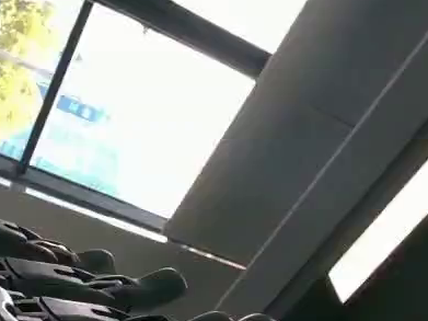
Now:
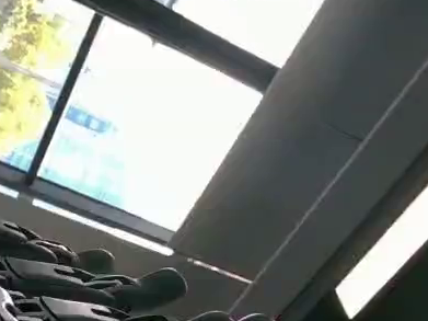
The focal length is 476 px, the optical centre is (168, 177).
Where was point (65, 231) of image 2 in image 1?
[56, 221]
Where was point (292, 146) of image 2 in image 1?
[285, 132]
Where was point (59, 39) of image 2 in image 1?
[49, 27]
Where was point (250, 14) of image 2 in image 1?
[242, 0]
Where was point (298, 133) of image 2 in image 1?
[290, 119]
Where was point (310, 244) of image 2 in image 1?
[303, 230]
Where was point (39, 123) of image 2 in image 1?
[31, 112]
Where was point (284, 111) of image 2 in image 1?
[276, 98]
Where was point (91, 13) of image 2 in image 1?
[81, 0]
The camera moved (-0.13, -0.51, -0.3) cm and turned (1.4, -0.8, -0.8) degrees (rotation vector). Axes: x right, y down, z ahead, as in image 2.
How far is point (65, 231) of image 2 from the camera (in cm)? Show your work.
In image 1: (56, 221)
Lens distortion: small
With the camera's turn undone = (56, 221) rotated by (-1.4, 0.8, 0.8) degrees = (62, 231)
Disparity in x = 62 - 65 = -3 px, too small to triangulate
Depth ~ 352.8 cm
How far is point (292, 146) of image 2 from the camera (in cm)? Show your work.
In image 1: (285, 132)
Lens distortion: small
With the camera's turn undone = (285, 132) rotated by (-1.4, 0.8, 0.8) degrees = (292, 145)
Disparity in y = 145 - 146 = -1 px, too small to triangulate
Depth ~ 303.7 cm
